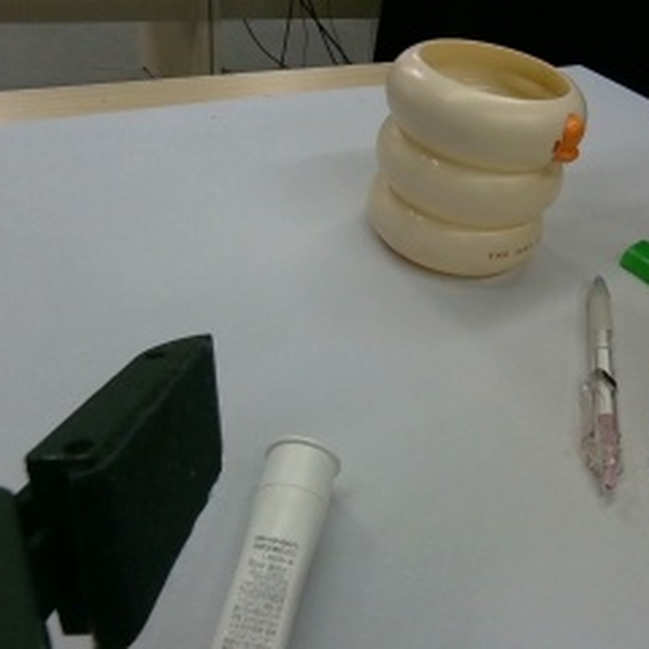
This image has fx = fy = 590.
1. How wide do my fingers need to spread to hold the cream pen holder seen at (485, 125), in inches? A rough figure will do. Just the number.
4
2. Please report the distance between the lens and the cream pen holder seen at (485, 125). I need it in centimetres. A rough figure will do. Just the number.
26
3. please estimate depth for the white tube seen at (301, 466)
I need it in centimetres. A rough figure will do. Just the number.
19
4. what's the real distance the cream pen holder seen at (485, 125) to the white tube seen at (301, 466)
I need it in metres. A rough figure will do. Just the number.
0.17
